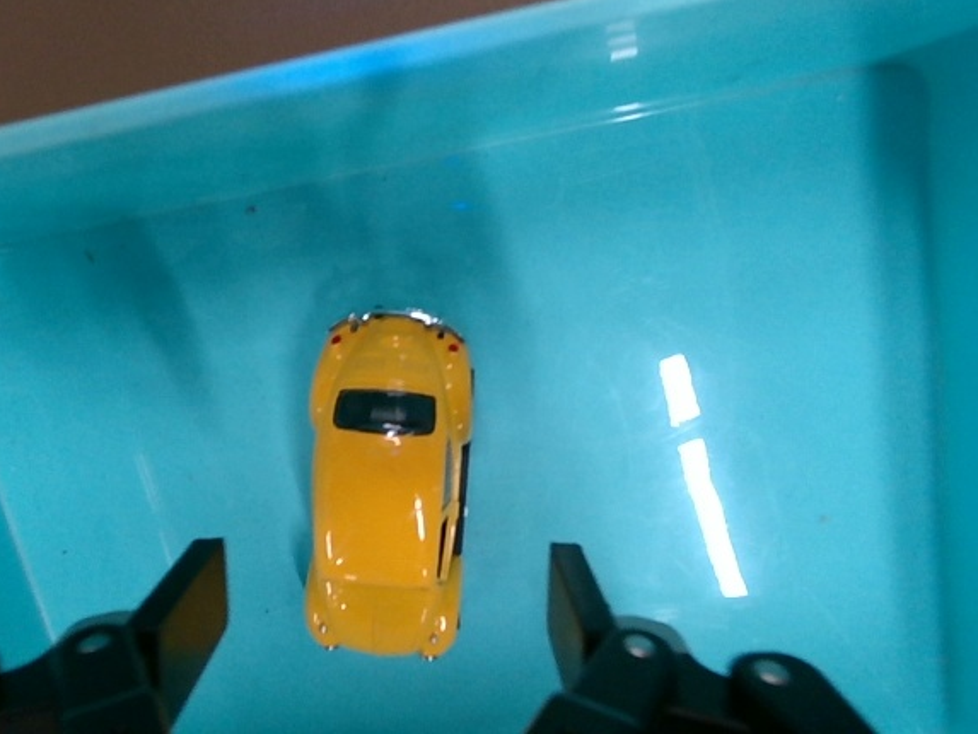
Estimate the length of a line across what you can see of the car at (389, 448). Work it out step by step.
Actual size ≈ 9.9 cm
Edges: (378, 653), (397, 312)
Size in the image = √((397 - 378)² + (653 - 312)²) = 342 px
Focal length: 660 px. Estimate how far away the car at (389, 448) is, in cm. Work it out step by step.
Depth = focal length × actual size / size in the image = 660 × 9.9 / 342 = 19.1 cm
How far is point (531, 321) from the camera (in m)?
0.20
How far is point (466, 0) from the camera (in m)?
0.18
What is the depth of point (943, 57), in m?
0.17
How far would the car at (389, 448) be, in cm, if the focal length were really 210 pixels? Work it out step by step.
Depth = focal length × actual size / size in the image = 210 × 9.9 / 342 = 6.1 cm
